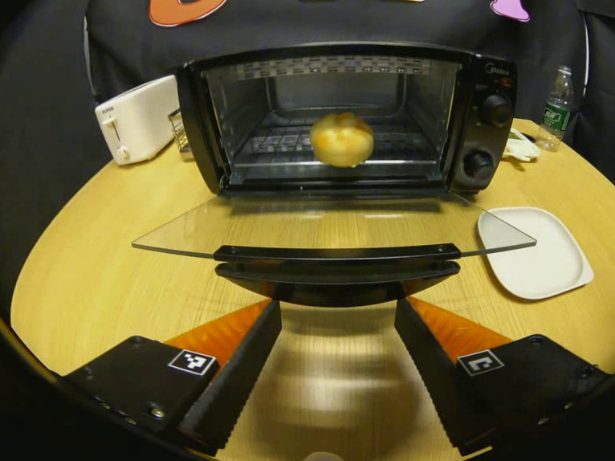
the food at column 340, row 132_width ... 6 centimeters.
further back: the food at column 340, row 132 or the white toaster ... The white toaster.
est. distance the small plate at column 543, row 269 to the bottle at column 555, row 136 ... 36 centimeters.
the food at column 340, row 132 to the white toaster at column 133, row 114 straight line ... 38 centimeters.
